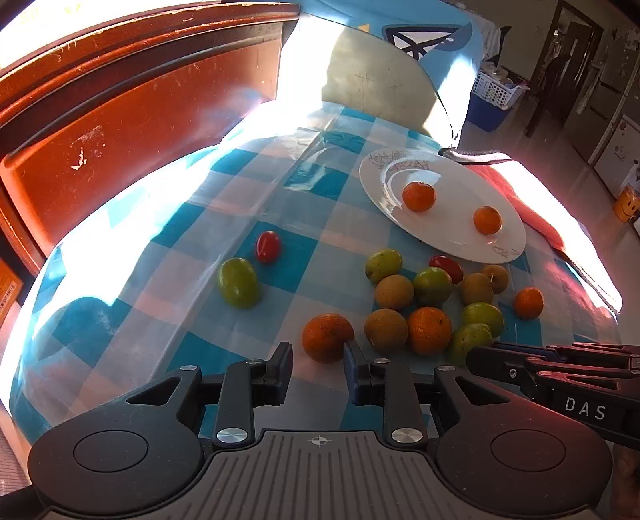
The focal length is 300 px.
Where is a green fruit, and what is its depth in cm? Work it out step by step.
Pixel: (239, 283)
Edges: (230, 258), (245, 308)
Size in the image = sqrt((245 - 230)^2 + (308 - 258)^2) = 52 px
True size: about 3.5 cm
Distance from the camera = focal length * true size / size in the image = 300 * 3.5 / 52 = 20.2 cm
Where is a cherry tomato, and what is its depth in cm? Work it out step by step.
Pixel: (268, 247)
Edges: (255, 247), (281, 247)
Size in the image = 281 - 255 = 26 px
True size: about 2.0 cm
Distance from the camera = focal length * true size / size in the image = 300 * 2.0 / 26 = 23.1 cm
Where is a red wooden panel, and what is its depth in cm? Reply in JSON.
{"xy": [140, 120], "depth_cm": 20.7}
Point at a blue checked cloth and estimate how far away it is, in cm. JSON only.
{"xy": [168, 256], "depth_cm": 21.6}
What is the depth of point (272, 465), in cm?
5.1
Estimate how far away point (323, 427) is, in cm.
16.0
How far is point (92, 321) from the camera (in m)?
0.172
